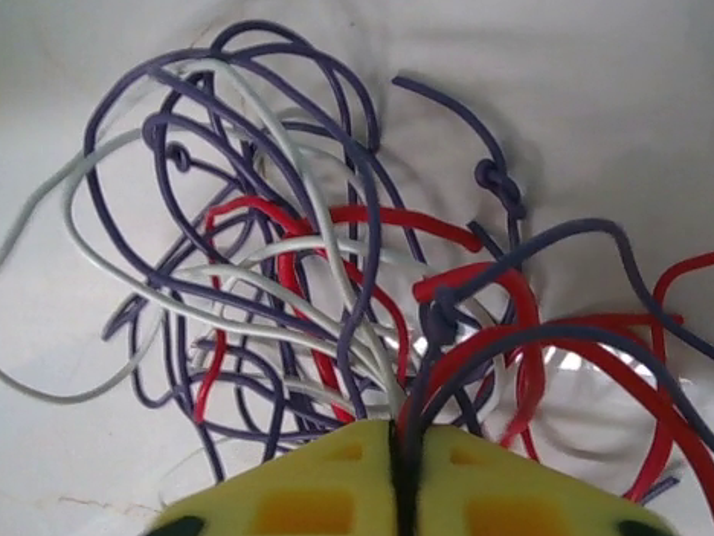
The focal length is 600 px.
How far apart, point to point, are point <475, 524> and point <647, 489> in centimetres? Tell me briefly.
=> Point <475, 524> and point <647, 489> sit about 5.5 cm from each other.
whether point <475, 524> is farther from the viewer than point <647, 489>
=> Nope
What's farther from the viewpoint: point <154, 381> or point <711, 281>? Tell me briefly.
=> Checking point <154, 381> against point <711, 281>, the farther from the camera turns out to be point <154, 381>.
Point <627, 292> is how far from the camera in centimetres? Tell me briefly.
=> The camera is separated from point <627, 292> by 10.1 cm.
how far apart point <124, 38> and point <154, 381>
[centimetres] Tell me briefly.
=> Straight-line distance, point <124, 38> to point <154, 381>: 10.1 cm.
